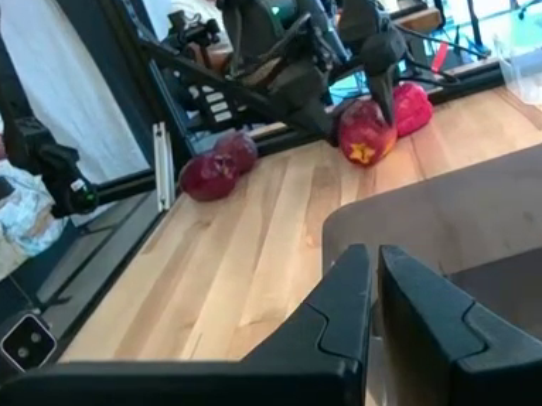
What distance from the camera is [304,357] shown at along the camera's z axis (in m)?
0.059

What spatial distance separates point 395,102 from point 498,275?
14.27 inches

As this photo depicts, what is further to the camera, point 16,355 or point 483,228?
point 16,355

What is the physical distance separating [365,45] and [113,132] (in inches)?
117.91

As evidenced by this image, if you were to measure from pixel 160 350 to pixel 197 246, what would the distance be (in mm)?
173

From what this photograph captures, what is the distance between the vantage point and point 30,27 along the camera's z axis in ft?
9.082

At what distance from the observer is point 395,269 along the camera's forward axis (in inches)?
3.44

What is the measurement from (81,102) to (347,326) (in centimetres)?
326.8

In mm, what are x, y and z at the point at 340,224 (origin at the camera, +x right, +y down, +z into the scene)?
(50, 15, 323)

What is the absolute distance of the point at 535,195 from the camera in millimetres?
310

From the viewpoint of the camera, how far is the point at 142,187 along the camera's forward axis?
0.857 metres

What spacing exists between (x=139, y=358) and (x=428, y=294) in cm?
38.6

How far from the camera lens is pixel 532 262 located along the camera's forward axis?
318 millimetres

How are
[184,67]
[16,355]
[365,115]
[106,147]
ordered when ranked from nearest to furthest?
1. [16,355]
2. [365,115]
3. [184,67]
4. [106,147]

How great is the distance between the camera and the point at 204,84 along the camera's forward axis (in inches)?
29.12

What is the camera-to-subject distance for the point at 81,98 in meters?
3.033

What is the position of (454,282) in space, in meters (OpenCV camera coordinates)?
(0.140, 0.060, 0.335)

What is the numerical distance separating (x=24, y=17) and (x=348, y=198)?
2833mm

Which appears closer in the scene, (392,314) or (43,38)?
(392,314)

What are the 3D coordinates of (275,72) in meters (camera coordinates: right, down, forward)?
(0.006, -0.146, 0.517)

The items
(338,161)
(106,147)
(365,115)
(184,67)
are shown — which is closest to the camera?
(365,115)

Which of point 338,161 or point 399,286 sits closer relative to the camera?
point 399,286

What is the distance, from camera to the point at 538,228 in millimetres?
321
